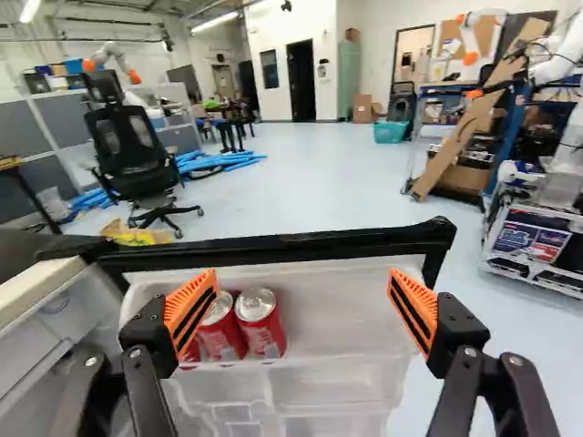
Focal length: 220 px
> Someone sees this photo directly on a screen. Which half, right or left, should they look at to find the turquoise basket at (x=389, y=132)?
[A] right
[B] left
A
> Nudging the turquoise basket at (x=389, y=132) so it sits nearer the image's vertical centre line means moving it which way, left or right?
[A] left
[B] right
A
